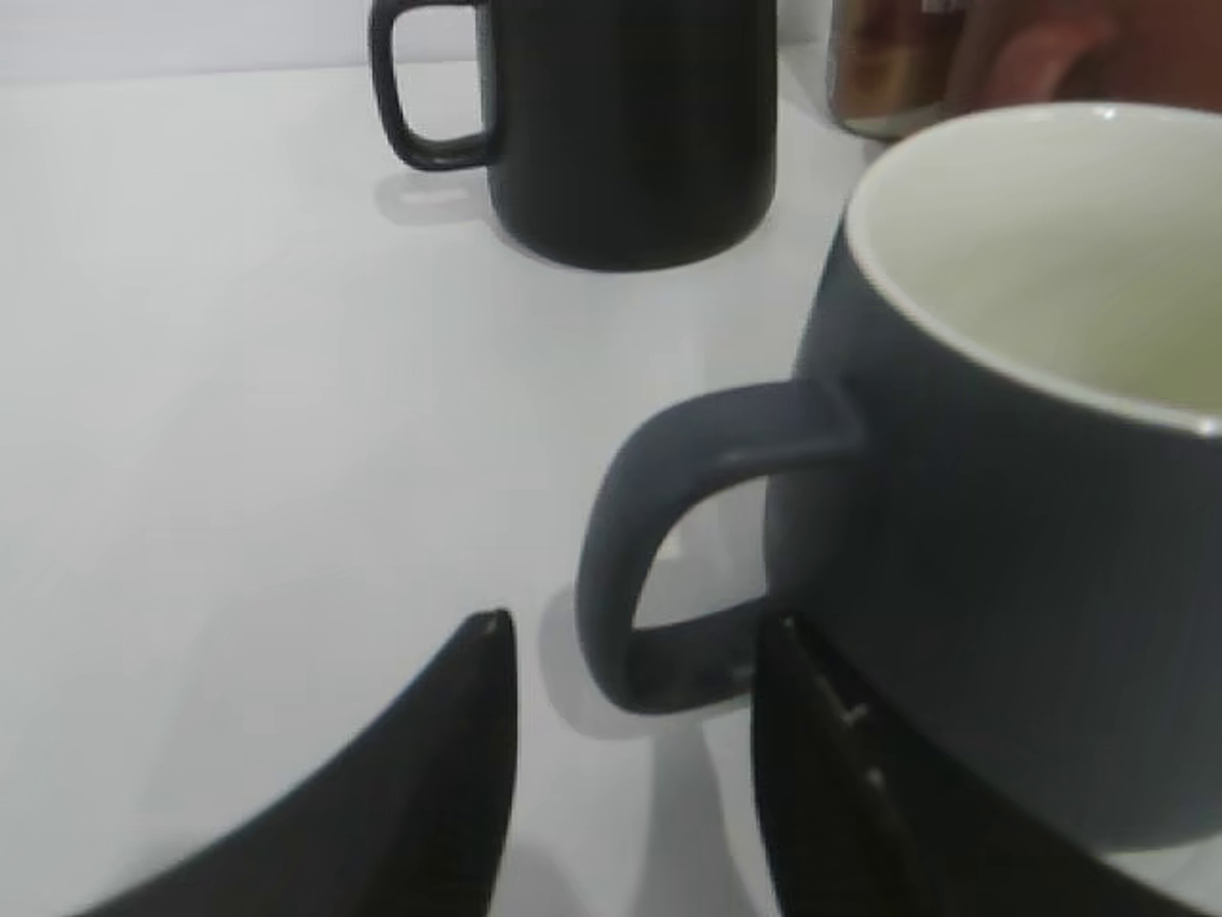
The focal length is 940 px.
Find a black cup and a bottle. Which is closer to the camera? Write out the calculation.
Black cup: pixel (625, 148), depth: about 24.9 cm
Bottle: pixel (892, 46), depth: about 31.1 cm
Comparison: 24.9 < 31.1
Answer: black cup
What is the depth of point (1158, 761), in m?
0.112
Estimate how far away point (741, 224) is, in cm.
27.6
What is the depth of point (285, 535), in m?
0.197
